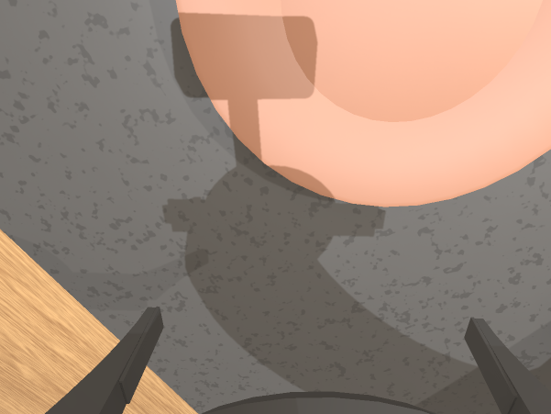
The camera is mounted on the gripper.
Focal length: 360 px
- distance camera the plate @ (391, 74)
Options: 13.5 cm | 20.0 cm
- 20.0 cm
- Determine whether the gripper is lined up with pixel (171, 207) to a tolerance of 4.2 cm.
Options: No | Yes
- No
- The plate @ (391, 74), left or right of the fingertips, and how much?
Options: 4.5 cm left | 4.5 cm right
- 4.5 cm right
- In the wrist cam view, is the plate @ (391, 74) up or down from where the gripper points, and by how much?
Options: 6.3 cm up | 6.3 cm down
- 6.3 cm up
- Could you tell me the side and height adjustment to line the gripper up with pixel (353, 20)?
Options: 2.2 cm left, 9.1 cm up | 2.2 cm right, 9.1 cm down | 2.2 cm left, 9.1 cm down | 2.2 cm right, 9.1 cm up
- 2.2 cm right, 9.1 cm up
- Measured only along the gripper's pointing direction, how far away from the fingertips is pixel (171, 207)?
Options: 12.6 cm | 6.2 cm | 25.8 cm | 52.8 cm
- 12.6 cm
- Measure the sideways offset of pixel (65, 174) from the jaws.
Options: 16.2 cm right | 16.2 cm left
- 16.2 cm left
- how far do the fingers have to go forward to get to pixel (353, 20)
Options: 6.1 cm | 12.1 cm
- 12.1 cm
